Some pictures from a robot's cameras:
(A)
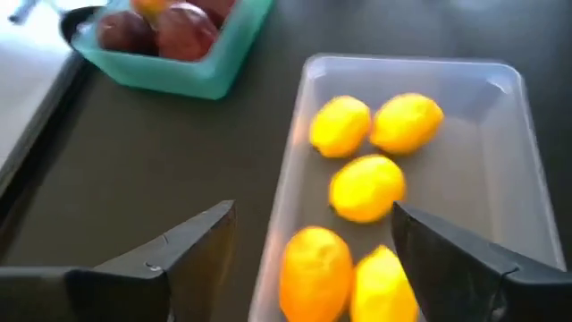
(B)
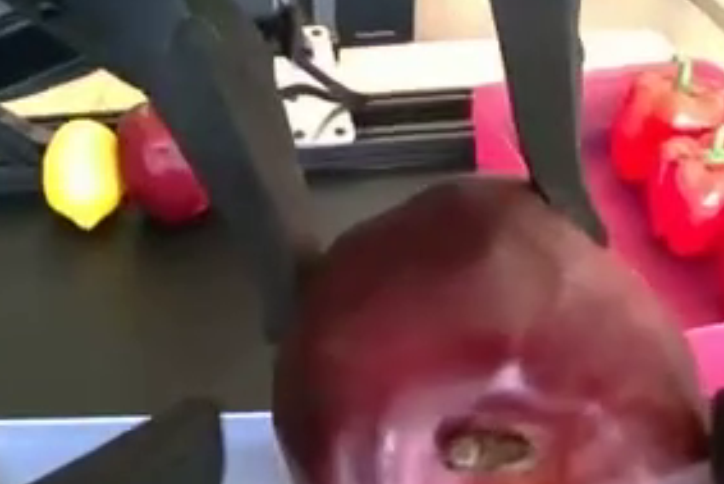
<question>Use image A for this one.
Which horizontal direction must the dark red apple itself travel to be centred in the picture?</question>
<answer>right</answer>
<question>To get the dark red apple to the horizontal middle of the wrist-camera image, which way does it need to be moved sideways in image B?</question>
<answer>left</answer>
